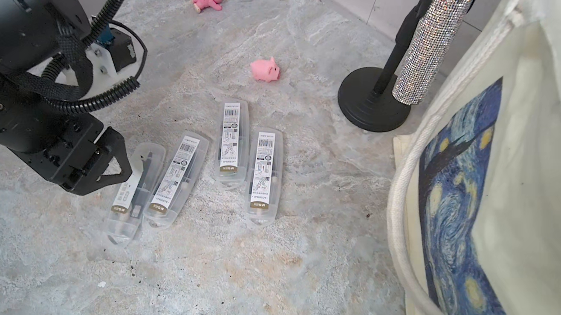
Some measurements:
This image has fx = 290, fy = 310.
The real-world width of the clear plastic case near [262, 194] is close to 4.8 cm.
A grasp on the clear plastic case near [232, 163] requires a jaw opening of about 4.7 cm.
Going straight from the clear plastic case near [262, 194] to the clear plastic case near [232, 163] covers 6.2 cm.
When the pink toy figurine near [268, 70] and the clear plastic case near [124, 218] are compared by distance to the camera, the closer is the clear plastic case.
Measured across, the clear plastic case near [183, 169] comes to 4.4 cm.
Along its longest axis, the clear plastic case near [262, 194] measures 13.8 cm.
